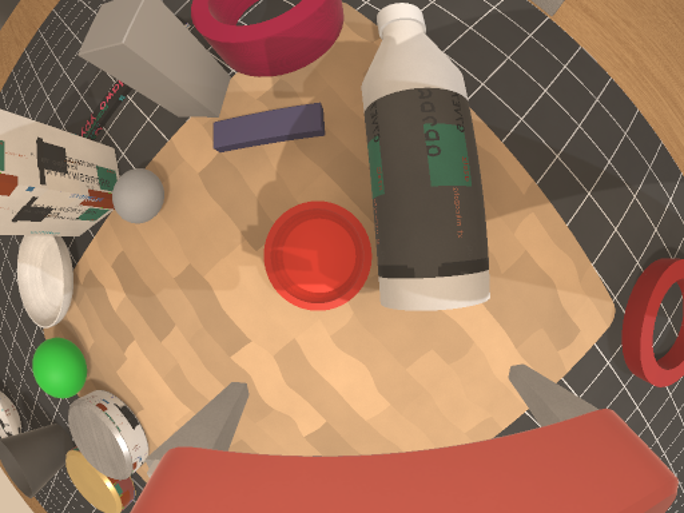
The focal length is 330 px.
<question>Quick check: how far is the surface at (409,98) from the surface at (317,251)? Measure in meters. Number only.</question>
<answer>0.108</answer>
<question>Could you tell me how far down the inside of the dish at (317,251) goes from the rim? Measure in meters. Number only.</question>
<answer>0.008</answer>
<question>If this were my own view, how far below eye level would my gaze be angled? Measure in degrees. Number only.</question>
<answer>84</answer>
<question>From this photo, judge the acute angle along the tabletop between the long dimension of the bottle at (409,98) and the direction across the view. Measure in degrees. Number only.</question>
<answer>86</answer>
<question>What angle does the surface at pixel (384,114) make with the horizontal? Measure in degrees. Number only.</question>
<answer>43</answer>
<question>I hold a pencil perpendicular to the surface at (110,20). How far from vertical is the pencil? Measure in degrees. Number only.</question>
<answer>0</answer>
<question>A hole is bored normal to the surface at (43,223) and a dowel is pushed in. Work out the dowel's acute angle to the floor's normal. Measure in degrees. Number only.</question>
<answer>90</answer>
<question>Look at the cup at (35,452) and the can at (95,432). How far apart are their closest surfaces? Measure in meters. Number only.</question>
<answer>0.068</answer>
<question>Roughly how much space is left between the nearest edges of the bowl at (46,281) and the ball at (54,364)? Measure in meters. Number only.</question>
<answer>0.010</answer>
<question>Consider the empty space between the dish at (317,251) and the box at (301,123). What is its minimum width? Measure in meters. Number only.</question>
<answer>0.045</answer>
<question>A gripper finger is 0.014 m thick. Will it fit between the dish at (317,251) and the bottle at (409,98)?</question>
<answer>No.</answer>
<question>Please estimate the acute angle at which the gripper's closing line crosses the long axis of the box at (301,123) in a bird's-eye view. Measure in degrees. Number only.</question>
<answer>2</answer>
